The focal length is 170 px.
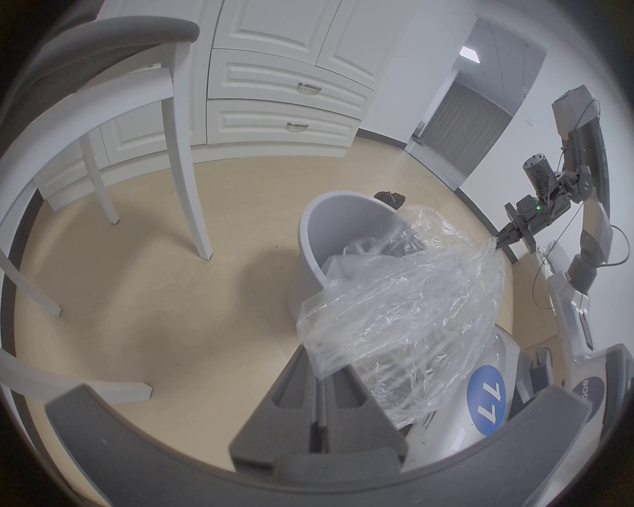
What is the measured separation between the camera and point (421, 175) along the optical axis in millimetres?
1467

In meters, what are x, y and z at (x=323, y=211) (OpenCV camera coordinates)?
(0.010, -0.069, 0.263)

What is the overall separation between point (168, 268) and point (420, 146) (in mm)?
5238

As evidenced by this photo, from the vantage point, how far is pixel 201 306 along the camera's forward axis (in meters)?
0.316

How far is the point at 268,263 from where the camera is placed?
1.404 feet

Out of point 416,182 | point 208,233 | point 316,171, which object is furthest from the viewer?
point 416,182

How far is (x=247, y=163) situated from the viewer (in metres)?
0.671

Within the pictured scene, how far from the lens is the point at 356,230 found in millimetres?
330

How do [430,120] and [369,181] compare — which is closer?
[369,181]

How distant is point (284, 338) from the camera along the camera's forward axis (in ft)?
1.104

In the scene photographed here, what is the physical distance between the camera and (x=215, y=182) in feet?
1.789

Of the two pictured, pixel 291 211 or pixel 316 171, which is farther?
pixel 316 171

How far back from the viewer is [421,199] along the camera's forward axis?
1048 millimetres

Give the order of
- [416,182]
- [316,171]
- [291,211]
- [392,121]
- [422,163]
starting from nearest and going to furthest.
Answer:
[291,211]
[316,171]
[416,182]
[392,121]
[422,163]

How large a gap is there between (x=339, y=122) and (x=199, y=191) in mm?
753

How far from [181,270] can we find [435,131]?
6525mm

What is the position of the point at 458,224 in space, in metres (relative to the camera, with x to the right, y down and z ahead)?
(1.102, -0.236, 1.087)

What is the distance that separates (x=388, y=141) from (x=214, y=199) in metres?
2.145

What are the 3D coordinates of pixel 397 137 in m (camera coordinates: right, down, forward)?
(1.021, -1.493, 1.783)

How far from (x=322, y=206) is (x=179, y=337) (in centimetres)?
37.1

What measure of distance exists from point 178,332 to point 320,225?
353 millimetres

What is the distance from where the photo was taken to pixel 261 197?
56.4 cm

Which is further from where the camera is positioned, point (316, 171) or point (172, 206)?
point (316, 171)
